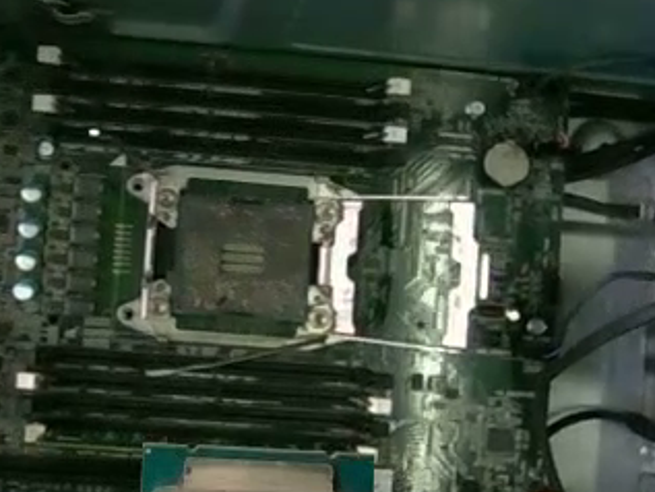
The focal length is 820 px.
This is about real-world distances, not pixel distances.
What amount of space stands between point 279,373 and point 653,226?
0.193 metres

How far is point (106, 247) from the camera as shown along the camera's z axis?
0.344 meters

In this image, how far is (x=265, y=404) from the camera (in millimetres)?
356

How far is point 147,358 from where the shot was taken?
34.6 cm

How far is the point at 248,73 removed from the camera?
0.357 meters

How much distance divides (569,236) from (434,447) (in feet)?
0.385

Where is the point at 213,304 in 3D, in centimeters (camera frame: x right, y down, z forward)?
(-4.9, 2.5, 35.1)

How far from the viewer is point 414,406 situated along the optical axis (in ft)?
1.223

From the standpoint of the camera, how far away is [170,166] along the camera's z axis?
0.349 metres

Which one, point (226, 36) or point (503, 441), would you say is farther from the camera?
point (503, 441)

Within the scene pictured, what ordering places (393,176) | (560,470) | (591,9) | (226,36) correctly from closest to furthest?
(591,9)
(226,36)
(393,176)
(560,470)

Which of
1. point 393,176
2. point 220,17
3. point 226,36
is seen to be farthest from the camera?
point 393,176

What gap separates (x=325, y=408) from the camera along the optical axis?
36.0 cm

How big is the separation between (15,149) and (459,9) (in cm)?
18.8

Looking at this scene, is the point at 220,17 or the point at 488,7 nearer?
the point at 488,7

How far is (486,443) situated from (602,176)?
0.138m

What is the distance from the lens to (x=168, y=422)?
348 mm

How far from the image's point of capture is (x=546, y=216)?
0.387m

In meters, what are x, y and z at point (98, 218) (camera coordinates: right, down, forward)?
(-0.098, -0.012, 0.342)

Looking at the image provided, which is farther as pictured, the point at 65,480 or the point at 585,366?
the point at 585,366

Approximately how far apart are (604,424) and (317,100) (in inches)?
7.99

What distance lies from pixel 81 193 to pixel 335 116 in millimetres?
115

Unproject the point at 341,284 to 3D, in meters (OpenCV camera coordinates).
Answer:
(0.005, 0.016, 0.358)
